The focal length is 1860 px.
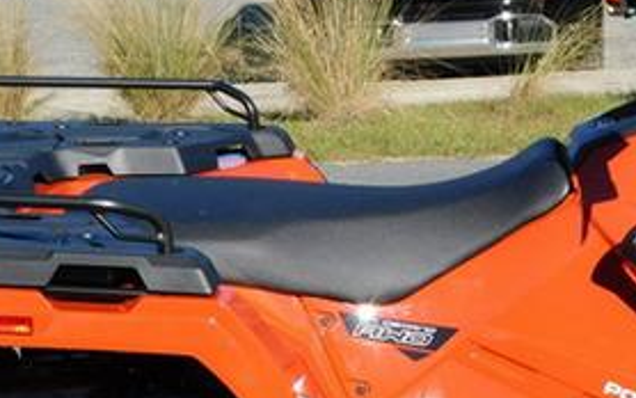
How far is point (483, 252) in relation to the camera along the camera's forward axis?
3666 millimetres

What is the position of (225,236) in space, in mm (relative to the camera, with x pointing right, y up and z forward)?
(-179, -74, 3645)

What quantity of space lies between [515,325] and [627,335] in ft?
0.73

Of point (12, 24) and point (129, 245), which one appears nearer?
point (129, 245)

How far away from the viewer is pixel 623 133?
3673 mm

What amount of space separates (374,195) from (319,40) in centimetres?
707

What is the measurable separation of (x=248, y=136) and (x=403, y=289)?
44.3 inches

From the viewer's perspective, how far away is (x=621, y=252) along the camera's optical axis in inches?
140

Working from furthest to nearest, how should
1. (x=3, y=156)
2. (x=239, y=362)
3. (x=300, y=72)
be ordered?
(x=300, y=72) > (x=3, y=156) > (x=239, y=362)

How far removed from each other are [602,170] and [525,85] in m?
7.19

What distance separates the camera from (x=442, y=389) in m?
3.69

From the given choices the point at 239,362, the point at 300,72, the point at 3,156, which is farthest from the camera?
the point at 300,72

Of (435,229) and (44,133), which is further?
(44,133)

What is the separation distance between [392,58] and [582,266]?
787cm

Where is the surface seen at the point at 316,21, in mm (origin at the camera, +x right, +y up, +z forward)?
(-4, 1036, 10953)

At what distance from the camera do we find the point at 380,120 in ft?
35.2

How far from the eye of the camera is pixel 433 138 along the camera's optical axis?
1007 cm

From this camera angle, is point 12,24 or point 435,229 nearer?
point 435,229

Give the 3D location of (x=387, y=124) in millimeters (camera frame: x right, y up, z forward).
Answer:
(396, 422, 10571)

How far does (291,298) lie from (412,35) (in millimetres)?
8051

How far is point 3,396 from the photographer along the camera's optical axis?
371cm

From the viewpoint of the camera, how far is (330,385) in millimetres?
3642

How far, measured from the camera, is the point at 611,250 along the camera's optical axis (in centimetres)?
360
